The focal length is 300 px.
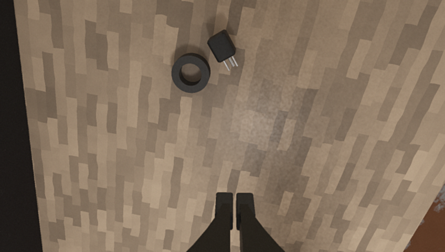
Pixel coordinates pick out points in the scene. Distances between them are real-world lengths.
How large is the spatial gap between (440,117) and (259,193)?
0.30m

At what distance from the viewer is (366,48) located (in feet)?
1.34

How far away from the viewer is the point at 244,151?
19.30 inches

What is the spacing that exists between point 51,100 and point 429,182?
2.038 feet

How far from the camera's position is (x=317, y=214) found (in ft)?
1.75

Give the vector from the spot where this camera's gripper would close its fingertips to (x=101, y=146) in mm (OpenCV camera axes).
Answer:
(-210, -3, 353)

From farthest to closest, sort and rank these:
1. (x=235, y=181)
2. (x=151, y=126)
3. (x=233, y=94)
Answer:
(x=235, y=181), (x=151, y=126), (x=233, y=94)

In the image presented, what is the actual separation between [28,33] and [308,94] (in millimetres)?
414

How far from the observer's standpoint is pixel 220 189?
0.53 m

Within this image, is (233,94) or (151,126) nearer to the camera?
(233,94)

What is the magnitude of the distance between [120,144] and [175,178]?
4.23 inches

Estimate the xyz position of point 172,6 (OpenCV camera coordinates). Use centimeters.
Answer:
(-6.7, -16.0, 40.4)

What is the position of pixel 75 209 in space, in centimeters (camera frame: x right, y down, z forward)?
(-27.7, 15.7, 56.8)

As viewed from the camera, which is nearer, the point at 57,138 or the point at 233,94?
the point at 233,94

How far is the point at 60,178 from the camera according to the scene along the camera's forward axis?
540mm

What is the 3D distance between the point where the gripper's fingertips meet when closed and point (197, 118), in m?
0.33

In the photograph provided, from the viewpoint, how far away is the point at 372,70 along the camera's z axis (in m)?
0.42

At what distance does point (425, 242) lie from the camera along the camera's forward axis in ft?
5.62

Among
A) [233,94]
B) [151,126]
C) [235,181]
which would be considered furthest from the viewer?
[235,181]

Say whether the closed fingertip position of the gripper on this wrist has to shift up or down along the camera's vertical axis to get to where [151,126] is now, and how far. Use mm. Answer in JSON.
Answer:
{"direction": "up", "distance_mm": 36}

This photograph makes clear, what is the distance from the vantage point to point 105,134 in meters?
0.49

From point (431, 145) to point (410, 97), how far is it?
0.09m

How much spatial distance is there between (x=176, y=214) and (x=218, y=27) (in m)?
0.34

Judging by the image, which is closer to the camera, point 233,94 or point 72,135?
point 233,94

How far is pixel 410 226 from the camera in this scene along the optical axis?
53.1cm

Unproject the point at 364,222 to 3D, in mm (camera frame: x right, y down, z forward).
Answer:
(250, 169, 534)
